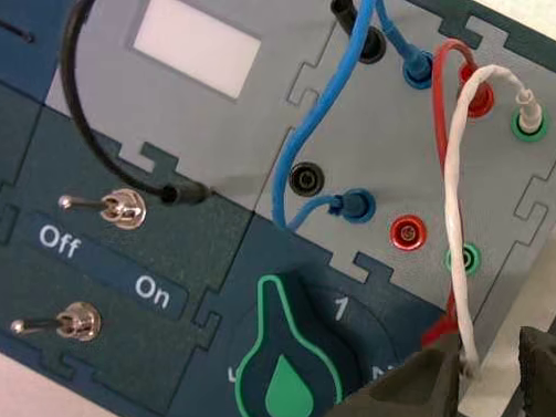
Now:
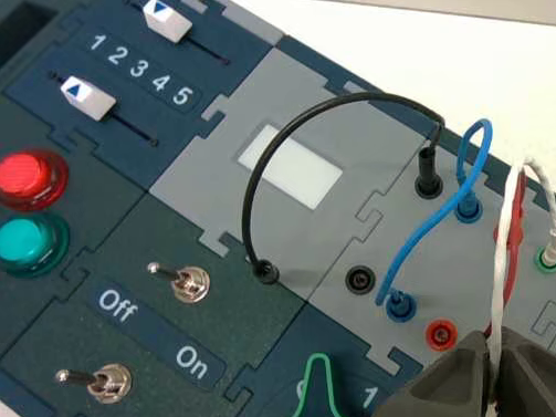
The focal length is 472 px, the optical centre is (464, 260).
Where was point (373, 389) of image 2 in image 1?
[343, 300]
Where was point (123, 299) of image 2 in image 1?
[63, 233]
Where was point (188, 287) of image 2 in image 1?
[122, 212]
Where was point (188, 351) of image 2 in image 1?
[145, 281]
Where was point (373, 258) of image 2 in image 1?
[316, 150]
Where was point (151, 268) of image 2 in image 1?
[64, 202]
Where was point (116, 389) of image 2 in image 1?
[88, 327]
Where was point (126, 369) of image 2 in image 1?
[91, 306]
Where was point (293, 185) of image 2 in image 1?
[205, 69]
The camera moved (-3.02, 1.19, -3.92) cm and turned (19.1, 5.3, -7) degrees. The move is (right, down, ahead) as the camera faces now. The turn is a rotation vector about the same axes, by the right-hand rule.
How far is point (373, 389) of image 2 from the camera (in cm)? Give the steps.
Same point in image 1: (343, 300)
Lens distortion: small
Without the rotation = (343, 300) rotated by (-19.1, -5.3, 7) degrees = (267, 453)
Disparity in x = 267 - 373 = -106 px
Pixels from centre = 267 - 464 = -197 px
Depth = (focal length * move right - pixels from centre * move ahead) / disparity = (472 * (-3.02) - (-197) * (-3.92)) / (-106) = (-1425.44 - 772.24) / (-106) = -2197.68 / (-106) = 20.7 cm
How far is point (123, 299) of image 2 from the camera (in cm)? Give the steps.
Same point in image 1: (63, 233)
Lens distortion: small
Without the rotation = (63, 233) rotated by (-19.1, -5.3, 7) degrees = (-31, 340)
Disparity in x = -31 - 123 = -154 px
Pixels from centre = -31 - 464 = -495 px
Depth = (focal length * move right - pixels from centre * move ahead) / disparity = (472 * (-3.02) - (-495) * (-3.92)) / (-154) = (-1425.44 - 1940.4) / (-154) = -3365.84 / (-154) = 21.9 cm
